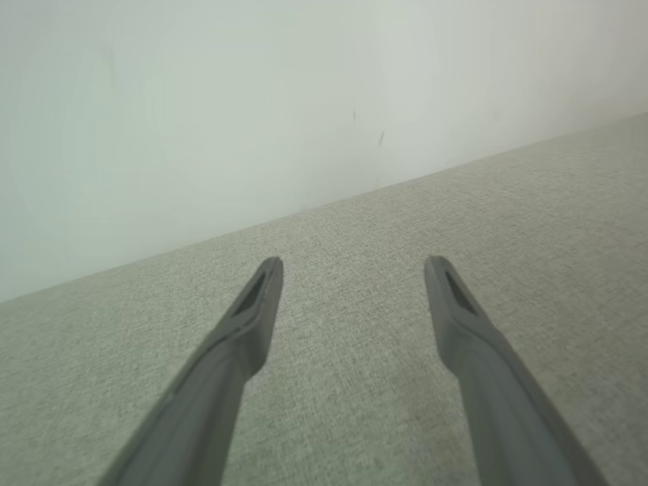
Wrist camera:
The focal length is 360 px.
[request] Please identify which of point <325, 444> and point <215, 380> is nearest the camera. Tell me briefly.
[reply] Going with point <215, 380>.
[request] Can you measure point <69, 394> to point <57, 237>? Tell me briefly.
[reply] 320 mm or so.
[request] the depth at point <57, 237>? Tell me briefly.
[reply] Around 417 mm.
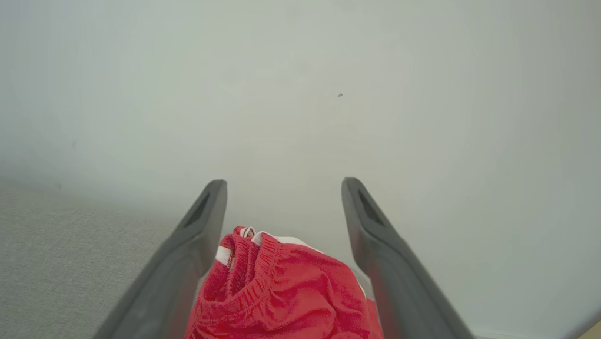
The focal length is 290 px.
[request] Please identify which of point <480, 221> and point <340, 29> is nearest the camera. Tell me briefly.
[reply] Going with point <340, 29>.
[request] Can you measure point <340, 29> to point <160, 11>? Tell me briefly.
[reply] 251 mm or so.
[request] the depth at point <538, 220>? Tell me briefly.
[reply] Around 570 mm.
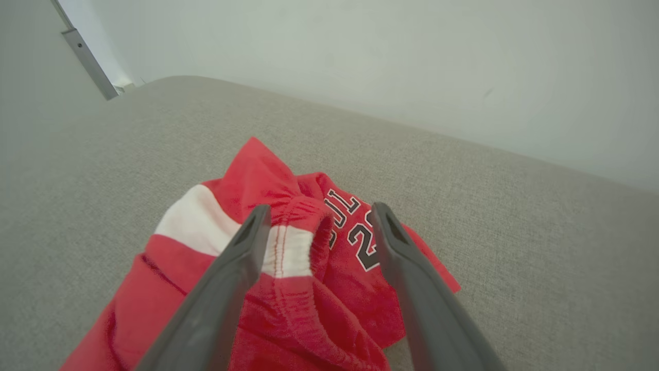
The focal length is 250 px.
[request] Please identify which of point <535, 354> and point <453, 17> is nearest the camera. Tell me briefly.
[reply] Going with point <535, 354>.
[request] Can you measure point <441, 171> to point <453, 17>? Tell me briefly.
[reply] 256 mm or so.
[request] the depth at point <539, 38>? Tell me briefly.
[reply] Around 318 mm.
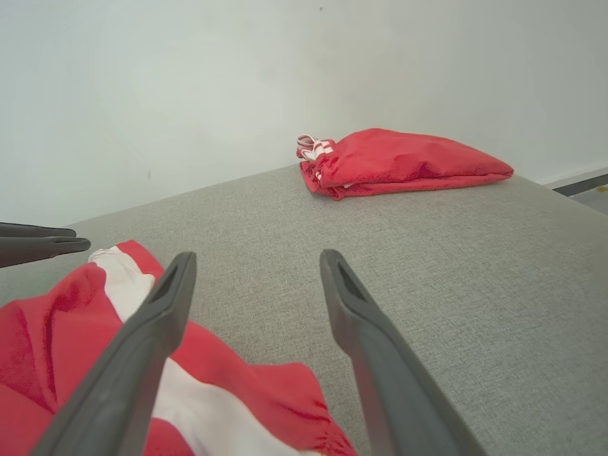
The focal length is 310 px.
[request] Please identify which of point <381, 200> and point <562, 158> is nearest the camera. Tell me briefly.
[reply] Going with point <381, 200>.
[request] Can you measure point <562, 158> to point <408, 40>? Tell me briefly.
[reply] 520 mm or so.
[request] the depth at point <228, 188>? Tell me briefly.
[reply] Around 448 mm.
